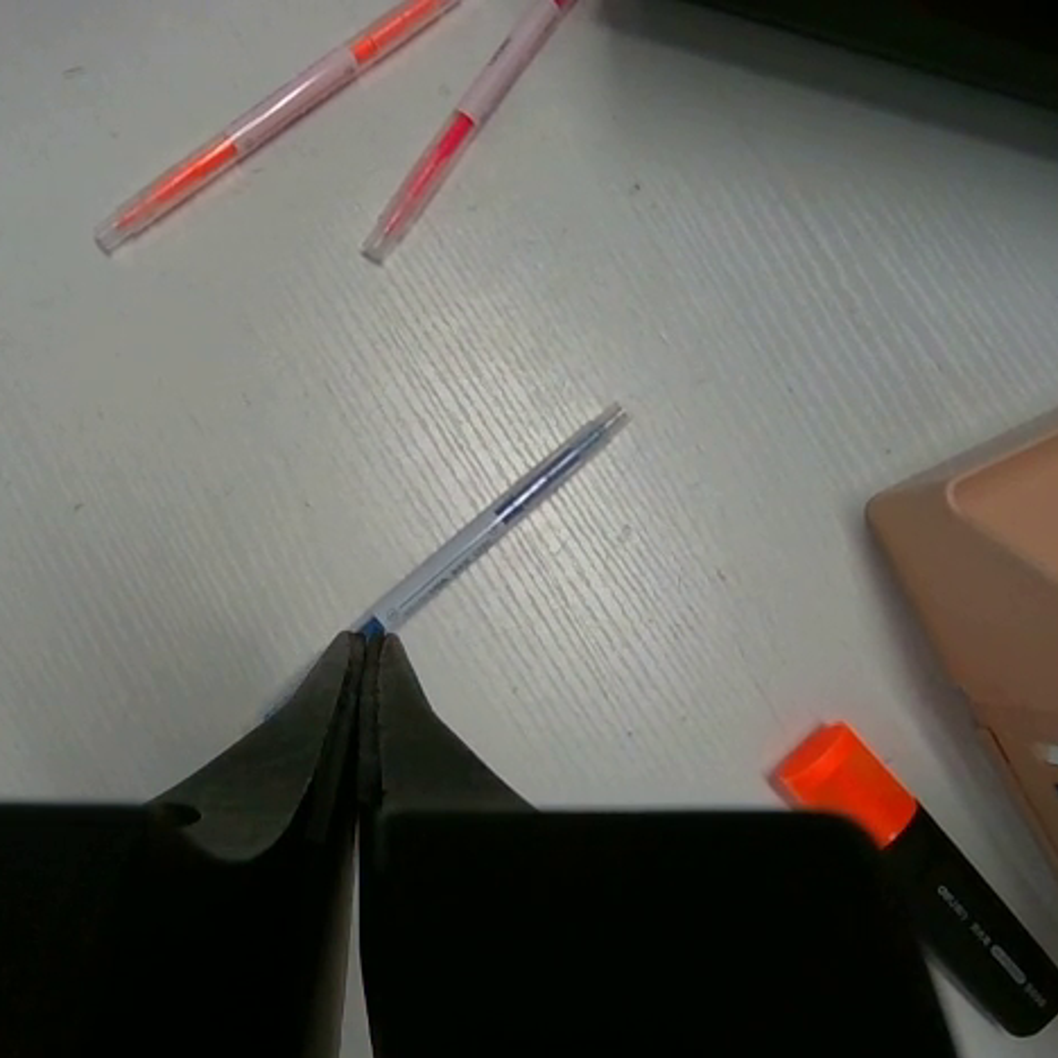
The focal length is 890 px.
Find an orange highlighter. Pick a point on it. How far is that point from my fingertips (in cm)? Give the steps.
Where the fingertips would meet: pixel (367, 655), depth ≈ 14.9 cm
Orange highlighter: pixel (975, 937), depth ≈ 25.6 cm
Forward = object depth - fingertip depth = 25.6 - 14.9 = 10.7 cm
Right of the fingertips ≈ 17.3 cm
Down from the fingertips ≈ 9.5 cm
Distance = √(forward² + right² + down²) = √(10.7² + 17.3² + 9.5²) = 22.5 cm
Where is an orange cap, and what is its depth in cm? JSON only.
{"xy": [828, 774], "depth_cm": 26.0}
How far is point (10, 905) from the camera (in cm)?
3.1
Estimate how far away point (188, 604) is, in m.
0.275
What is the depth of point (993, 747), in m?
0.269
